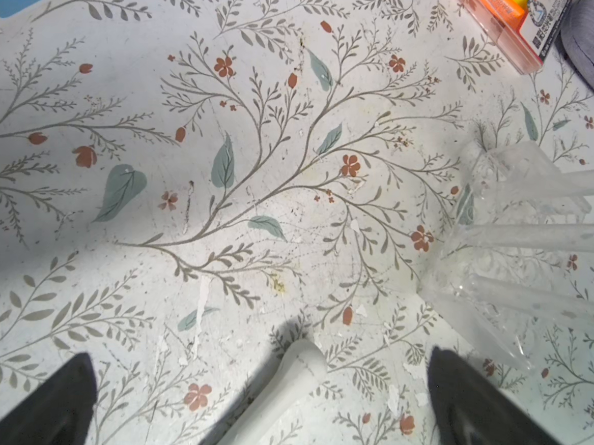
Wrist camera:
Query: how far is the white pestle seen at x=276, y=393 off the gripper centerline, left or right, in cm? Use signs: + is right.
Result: 0.9
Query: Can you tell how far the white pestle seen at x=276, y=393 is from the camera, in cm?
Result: 18.8
